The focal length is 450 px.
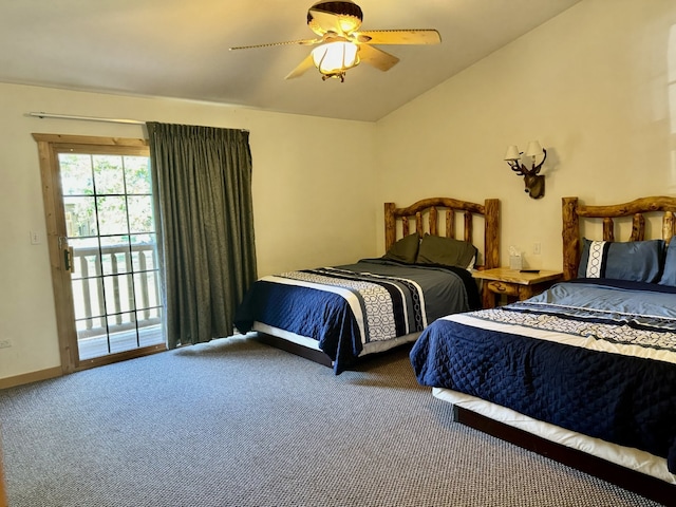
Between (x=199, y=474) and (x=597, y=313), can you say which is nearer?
(x=199, y=474)

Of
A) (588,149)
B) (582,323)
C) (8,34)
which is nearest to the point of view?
(582,323)

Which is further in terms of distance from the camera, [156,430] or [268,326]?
[268,326]

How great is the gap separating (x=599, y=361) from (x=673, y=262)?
165 cm

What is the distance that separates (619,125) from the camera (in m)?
3.64

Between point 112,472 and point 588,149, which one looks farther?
point 588,149

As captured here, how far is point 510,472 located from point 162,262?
10.9 feet

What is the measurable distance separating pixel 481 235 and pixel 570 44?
192 centimetres

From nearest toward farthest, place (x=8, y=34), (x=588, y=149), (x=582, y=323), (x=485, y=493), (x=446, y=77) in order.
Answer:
(x=485, y=493)
(x=582, y=323)
(x=8, y=34)
(x=588, y=149)
(x=446, y=77)

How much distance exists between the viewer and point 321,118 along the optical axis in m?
5.37

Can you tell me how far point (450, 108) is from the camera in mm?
4906

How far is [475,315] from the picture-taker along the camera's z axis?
2.78 meters

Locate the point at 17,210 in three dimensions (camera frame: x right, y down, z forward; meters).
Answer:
(-2.57, -0.34, 3.58)

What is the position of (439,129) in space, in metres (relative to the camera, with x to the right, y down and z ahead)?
(1.15, -1.40, 5.04)

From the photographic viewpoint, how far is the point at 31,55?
10.7 feet

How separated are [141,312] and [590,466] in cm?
381

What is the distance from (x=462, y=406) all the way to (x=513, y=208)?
248 cm

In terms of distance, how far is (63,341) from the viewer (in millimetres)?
3818

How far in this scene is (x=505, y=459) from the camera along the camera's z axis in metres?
2.30

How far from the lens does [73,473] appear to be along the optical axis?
235 cm

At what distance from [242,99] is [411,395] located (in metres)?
3.27

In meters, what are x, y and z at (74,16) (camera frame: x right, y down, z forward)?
(-1.73, -1.55, 2.93)

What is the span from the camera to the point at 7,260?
356 cm
